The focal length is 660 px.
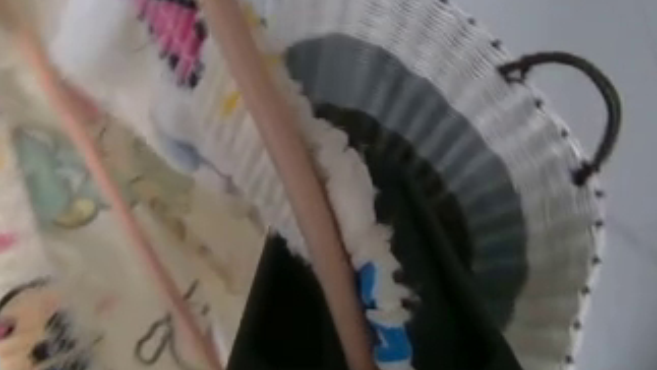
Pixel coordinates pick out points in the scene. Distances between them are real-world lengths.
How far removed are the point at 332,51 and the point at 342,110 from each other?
0.14 metres

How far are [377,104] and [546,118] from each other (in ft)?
0.96

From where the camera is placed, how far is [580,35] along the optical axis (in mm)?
1253

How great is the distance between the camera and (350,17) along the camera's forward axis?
2.610ft

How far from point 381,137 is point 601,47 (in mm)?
538

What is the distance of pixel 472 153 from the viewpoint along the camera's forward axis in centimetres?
85.5

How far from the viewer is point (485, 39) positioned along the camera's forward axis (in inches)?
27.48

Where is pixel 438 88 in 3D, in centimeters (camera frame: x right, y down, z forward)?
(13.2, -11.8, 82.1)

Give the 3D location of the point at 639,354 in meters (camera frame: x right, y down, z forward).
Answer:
(0.509, 0.279, 1.118)

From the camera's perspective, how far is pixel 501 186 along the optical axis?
834mm

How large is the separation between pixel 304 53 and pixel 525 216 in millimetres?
334

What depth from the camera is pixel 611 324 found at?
3.682 ft

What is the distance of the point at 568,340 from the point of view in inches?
25.16

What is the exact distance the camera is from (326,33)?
0.82 meters

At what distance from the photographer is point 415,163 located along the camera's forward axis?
38.19 inches

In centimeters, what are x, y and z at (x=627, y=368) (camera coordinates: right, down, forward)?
(48.5, 30.0, 110.8)
